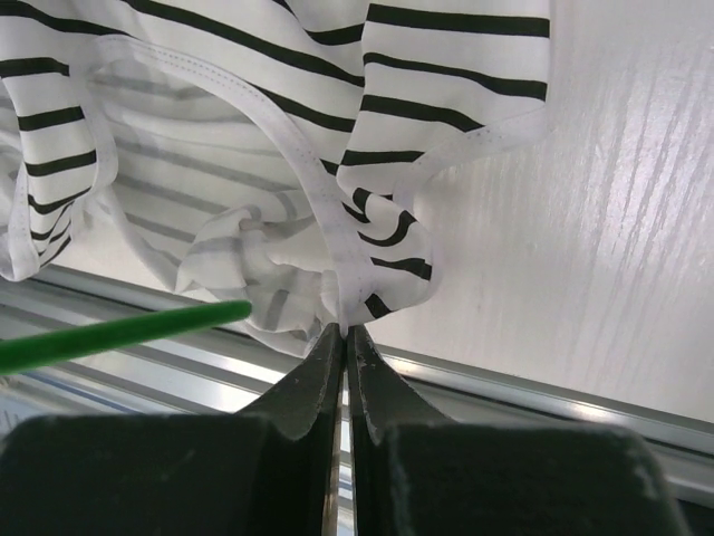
[request] So is point (282, 477) further from the camera than 0.025 m, would you say? Answer yes or no.
[reply] Yes
[request] Where along the depth axis is point (483, 377), counting from the camera? (Unit: meters) No need to be exact.
[reply] 0.20 m
[request] Quick one: depth of point (461, 125)? (Unit: meters) No need to be exact.
[reply] 0.15 m
[request] What's the as-the-crow-flies distance from point (672, 466) to point (483, 377)? (Unit: meters) No need to be exact.
[reply] 0.08 m
[request] Camera distance of point (334, 206)? (Unit: meters) No need to be exact.
[reply] 0.17 m
[request] So how far away from us is point (495, 198) in this picture? (Unit: meters) No need to be exact.
[reply] 0.17 m
[request] How far is it from point (495, 198) over to point (282, 477)? (Unit: meters) No need to be exact.
[reply] 0.15 m
